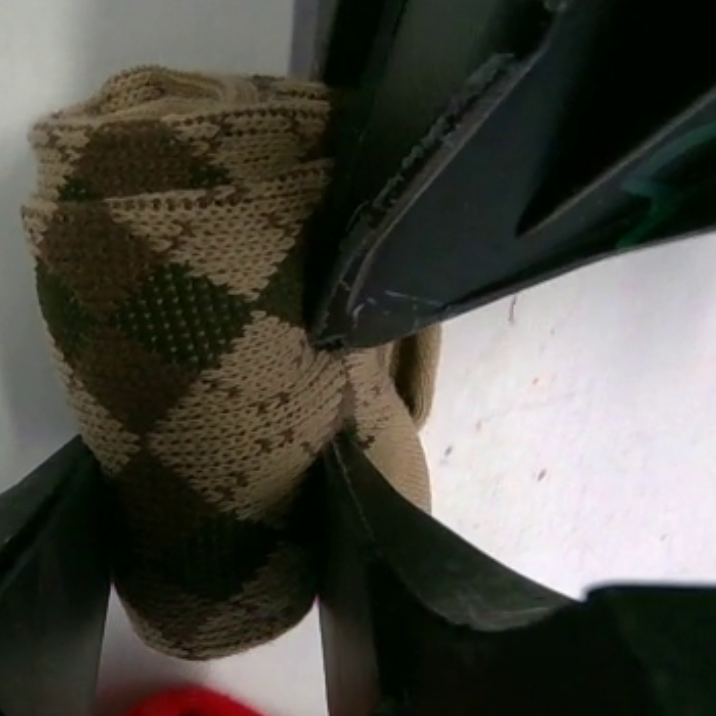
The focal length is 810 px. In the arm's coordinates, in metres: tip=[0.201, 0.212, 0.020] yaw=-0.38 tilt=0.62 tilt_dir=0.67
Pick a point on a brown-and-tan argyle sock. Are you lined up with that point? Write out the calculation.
Brown-and-tan argyle sock: pixel (187, 326)
Spot straight below the gripper: (215, 441)
Offset right in the picture ≈ -0.014 m
Offset up in the picture ≈ 0.034 m
Picture right, in the arm's axes = (cos(yaw), sin(yaw)) = (cos(-0.38), sin(-0.38)) = (0.929, -0.371)
Picture up, in the arm's axes = (-sin(yaw), cos(yaw)) = (0.371, 0.929)
Move = offset right × picture right + offset up × picture up = -0.014 × (0.929, -0.371) + 0.034 × (0.371, 0.929) = (0.000, 0.037) m
Target = tip + move = (0.201, 0.212) + (0.000, 0.037) = (0.201, 0.249) m
Length of the move = √(0.000² + 0.037²) = 0.037 m
Lined up (within 0.02 m)? 0.037 ≥ 0.02, so no
